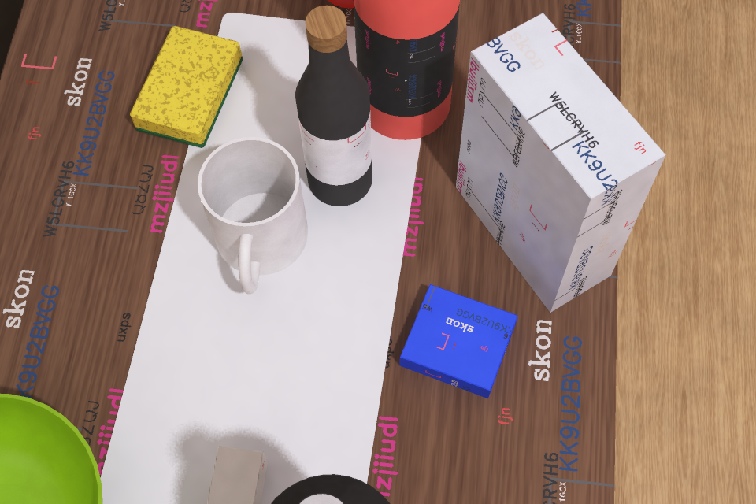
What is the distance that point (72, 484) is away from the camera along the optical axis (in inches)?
33.27

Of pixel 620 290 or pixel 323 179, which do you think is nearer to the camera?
pixel 323 179

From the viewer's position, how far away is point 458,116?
3.315 ft

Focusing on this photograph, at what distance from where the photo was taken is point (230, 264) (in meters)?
0.940

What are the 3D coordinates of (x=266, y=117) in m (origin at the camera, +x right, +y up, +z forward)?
(-0.106, 0.128, 1.010)

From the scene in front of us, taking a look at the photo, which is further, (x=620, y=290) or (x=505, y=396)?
(x=620, y=290)

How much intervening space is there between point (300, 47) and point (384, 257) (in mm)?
242

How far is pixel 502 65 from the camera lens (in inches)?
30.75

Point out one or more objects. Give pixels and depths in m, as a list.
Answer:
- sponge (187, 87): 0.992 m

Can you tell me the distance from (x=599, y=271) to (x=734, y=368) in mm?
785

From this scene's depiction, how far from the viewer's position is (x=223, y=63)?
1.003m

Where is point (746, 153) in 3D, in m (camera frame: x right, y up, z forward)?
(0.607, 0.163, 1.749)

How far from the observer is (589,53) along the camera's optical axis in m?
1.039

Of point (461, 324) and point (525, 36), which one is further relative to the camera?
point (461, 324)

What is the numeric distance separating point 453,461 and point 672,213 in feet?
3.146

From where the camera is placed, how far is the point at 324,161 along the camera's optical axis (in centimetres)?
89.8

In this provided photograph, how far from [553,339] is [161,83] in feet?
1.413

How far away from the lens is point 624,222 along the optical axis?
82.5 centimetres
